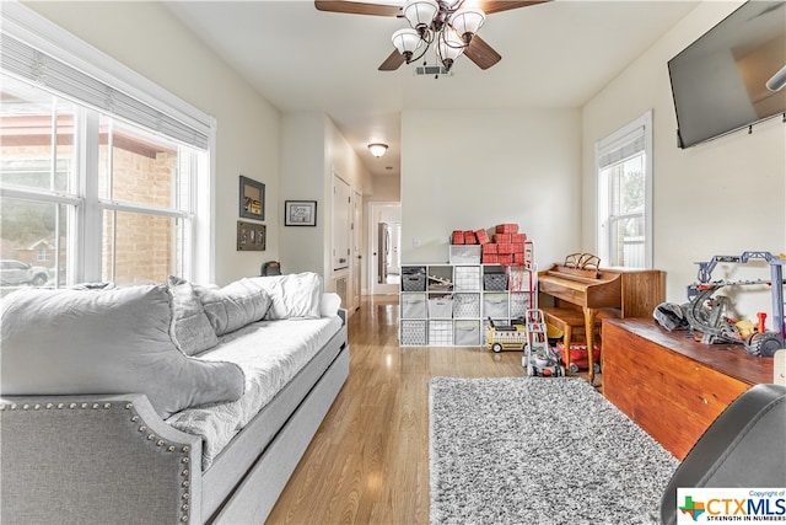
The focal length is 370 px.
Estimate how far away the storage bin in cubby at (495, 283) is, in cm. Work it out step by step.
Opposite edges: (483, 282), (507, 282)
True size ≈ 28.3 cm
Apparent size = 507 - 483 = 24 px
Distance = focal length × true size / apparent size = 370 × 28.3 / 24 = 436.3 cm
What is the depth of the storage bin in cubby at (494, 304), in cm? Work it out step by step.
Opposite edges: (483, 305), (508, 305)
True size ≈ 29.0 cm
Apparent size = 508 - 483 = 25 px
Distance = focal length × true size / apparent size = 370 × 29.0 / 25 = 429.2 cm
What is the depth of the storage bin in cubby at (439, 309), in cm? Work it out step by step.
Opposite edges: (428, 307), (452, 307)
True size ≈ 28.8 cm
Apparent size = 452 - 428 = 24 px
Distance = focal length × true size / apparent size = 370 × 28.8 / 24 = 444.0 cm
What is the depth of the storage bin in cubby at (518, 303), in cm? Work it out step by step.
Opposite edges: (519, 292), (519, 317)
True size ≈ 28.9 cm
Apparent size = 317 - 292 = 25 px
Distance = focal length × true size / apparent size = 370 × 28.9 / 25 = 427.7 cm
